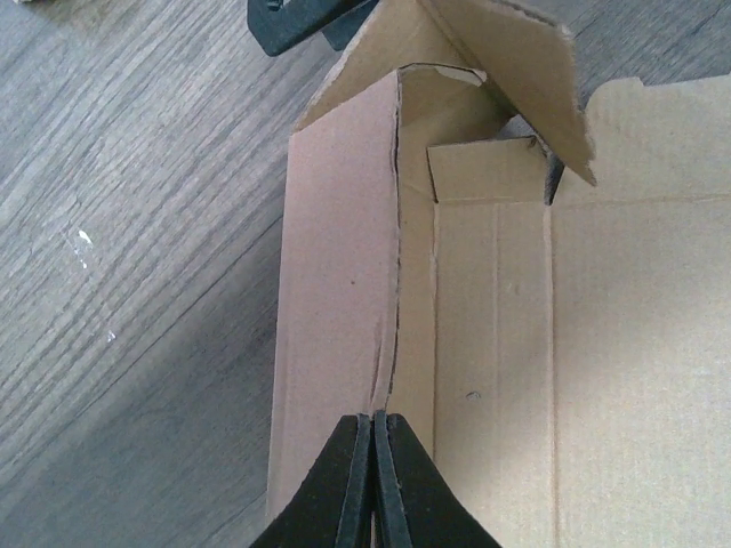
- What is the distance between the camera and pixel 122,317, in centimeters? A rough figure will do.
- Estimated at 25 centimeters.
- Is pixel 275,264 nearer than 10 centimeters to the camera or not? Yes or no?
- no
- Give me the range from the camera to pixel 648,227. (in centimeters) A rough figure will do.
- Close to 17 centimeters.
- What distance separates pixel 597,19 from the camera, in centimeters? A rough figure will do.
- 20 centimeters.
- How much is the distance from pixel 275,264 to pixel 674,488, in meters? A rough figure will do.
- I'd say 0.19 meters.
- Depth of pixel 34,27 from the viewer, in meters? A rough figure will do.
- Looks like 0.29 meters.
